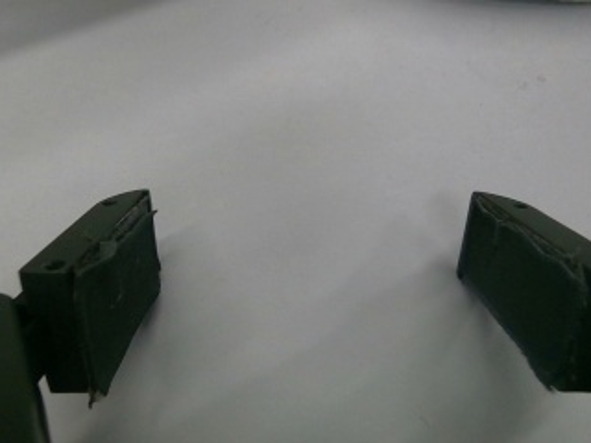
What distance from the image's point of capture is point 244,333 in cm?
9.9

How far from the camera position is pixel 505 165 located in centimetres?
12.5

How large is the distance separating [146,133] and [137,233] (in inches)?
2.24

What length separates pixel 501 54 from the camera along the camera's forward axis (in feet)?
0.484

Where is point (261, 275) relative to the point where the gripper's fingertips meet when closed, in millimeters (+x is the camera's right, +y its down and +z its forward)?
(-16, 12, -6)

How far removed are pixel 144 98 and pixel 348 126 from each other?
0.222ft

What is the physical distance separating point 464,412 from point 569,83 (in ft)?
0.391

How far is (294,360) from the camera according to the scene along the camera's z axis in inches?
3.80

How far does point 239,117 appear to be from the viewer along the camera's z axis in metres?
0.129

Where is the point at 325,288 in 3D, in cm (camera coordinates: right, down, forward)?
(0.8, 1.8, 10.5)

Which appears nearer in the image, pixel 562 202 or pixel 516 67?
pixel 562 202

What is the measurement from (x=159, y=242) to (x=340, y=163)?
5.8cm

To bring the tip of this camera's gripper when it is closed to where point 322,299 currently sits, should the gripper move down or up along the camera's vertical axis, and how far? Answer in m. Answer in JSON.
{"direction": "down", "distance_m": 0.018}

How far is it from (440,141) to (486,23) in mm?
64

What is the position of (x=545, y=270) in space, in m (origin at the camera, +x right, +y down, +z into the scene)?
(0.046, 0.009, 0.075)

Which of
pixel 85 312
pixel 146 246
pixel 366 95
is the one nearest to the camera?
pixel 85 312

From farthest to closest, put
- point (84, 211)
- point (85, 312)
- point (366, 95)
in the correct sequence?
point (366, 95) → point (84, 211) → point (85, 312)

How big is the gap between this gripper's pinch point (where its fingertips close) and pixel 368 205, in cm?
1.6

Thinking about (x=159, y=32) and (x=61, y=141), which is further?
(x=159, y=32)

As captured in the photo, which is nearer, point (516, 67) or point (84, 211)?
point (84, 211)

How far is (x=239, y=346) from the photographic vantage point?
9.7cm

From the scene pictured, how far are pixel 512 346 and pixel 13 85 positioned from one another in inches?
6.70

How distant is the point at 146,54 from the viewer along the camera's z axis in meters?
0.140

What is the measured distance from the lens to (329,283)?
0.106m

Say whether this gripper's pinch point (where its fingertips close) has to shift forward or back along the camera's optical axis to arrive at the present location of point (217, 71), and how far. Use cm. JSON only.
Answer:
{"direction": "forward", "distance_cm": 2.6}

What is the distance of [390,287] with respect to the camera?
0.348 ft

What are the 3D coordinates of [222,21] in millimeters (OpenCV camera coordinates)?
(-28, -75, 150)
